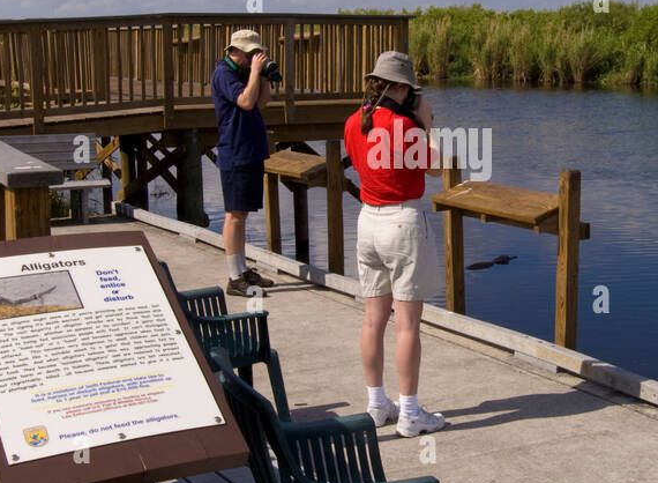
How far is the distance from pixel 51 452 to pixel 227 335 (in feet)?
10.2

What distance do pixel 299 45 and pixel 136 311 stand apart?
1432 centimetres

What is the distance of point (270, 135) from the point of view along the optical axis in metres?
17.3

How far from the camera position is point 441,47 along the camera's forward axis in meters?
57.1

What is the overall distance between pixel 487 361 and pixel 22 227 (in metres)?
4.89

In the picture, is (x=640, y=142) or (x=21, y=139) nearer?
(x=21, y=139)

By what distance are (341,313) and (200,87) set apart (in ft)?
28.0

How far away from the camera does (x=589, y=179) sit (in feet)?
82.7

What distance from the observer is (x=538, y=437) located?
6.35 meters

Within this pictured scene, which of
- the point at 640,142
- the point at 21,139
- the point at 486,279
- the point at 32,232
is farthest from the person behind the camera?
the point at 640,142

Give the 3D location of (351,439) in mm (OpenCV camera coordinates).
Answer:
(82, 700, 4262)

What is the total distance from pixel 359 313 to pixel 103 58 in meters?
7.49

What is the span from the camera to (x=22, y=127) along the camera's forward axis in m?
14.6

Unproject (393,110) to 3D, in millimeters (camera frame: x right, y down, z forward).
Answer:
(329, -672, 6105)

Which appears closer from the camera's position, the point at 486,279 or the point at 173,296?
the point at 173,296

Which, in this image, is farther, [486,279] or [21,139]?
[486,279]

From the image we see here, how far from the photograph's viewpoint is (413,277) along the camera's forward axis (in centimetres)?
606

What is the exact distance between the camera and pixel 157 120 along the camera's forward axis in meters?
16.2

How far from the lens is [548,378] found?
747 centimetres

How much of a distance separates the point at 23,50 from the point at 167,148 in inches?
178

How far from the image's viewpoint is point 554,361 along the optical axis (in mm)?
7689

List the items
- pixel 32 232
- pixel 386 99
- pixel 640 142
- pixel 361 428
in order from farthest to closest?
1. pixel 640 142
2. pixel 386 99
3. pixel 361 428
4. pixel 32 232

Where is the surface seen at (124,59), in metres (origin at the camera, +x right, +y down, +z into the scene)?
(-3.27, -2.92, 19.40)
